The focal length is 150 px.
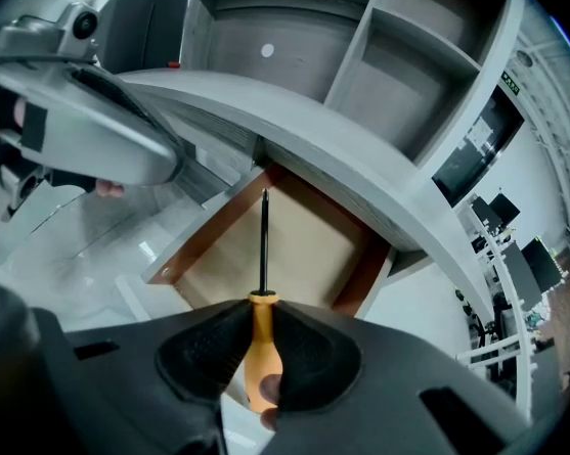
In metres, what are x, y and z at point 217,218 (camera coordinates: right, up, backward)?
(-0.074, 0.010, -0.160)

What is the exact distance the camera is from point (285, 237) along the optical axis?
210 millimetres

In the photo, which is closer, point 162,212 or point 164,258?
point 164,258

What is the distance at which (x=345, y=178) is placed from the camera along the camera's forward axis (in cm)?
8.7

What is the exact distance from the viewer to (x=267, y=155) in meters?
0.182

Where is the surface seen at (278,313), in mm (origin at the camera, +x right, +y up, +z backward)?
(-3, -58, -96)

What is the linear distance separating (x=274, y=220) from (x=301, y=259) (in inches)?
2.55

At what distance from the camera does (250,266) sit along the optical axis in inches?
7.49

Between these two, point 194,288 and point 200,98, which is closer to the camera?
point 200,98

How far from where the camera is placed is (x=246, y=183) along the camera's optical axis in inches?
6.54

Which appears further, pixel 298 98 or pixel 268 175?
pixel 298 98

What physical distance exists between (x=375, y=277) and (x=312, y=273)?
0.077 m

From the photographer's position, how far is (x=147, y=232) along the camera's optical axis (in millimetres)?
669

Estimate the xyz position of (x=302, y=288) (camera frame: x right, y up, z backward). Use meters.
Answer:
(0.023, -0.079, -0.192)

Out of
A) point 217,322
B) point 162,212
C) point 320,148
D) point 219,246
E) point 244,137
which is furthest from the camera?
point 162,212

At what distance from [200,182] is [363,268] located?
2.325 ft

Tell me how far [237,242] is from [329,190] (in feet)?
0.429

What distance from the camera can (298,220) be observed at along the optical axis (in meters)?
0.222

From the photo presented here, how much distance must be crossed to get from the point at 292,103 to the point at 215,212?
180 mm

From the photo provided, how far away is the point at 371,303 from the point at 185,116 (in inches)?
12.89

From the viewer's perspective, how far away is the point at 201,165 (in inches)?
26.08

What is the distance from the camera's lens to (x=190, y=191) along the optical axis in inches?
23.70

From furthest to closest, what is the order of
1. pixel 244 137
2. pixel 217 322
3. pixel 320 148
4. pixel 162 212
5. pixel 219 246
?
1. pixel 162 212
2. pixel 219 246
3. pixel 244 137
4. pixel 320 148
5. pixel 217 322
